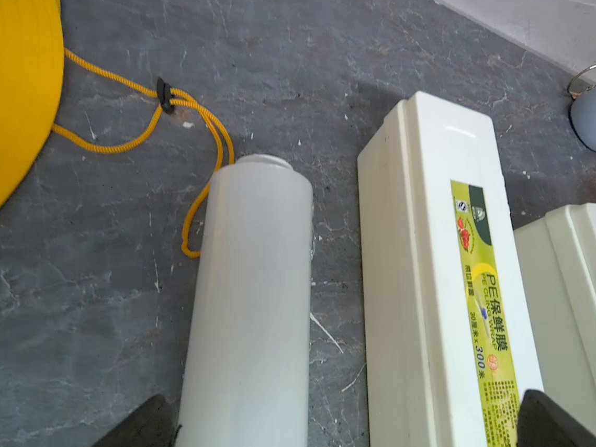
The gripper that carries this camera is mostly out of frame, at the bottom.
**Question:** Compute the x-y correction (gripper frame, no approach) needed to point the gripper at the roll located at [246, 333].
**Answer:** Left 5.0 centimeters; down 4.0 centimeters

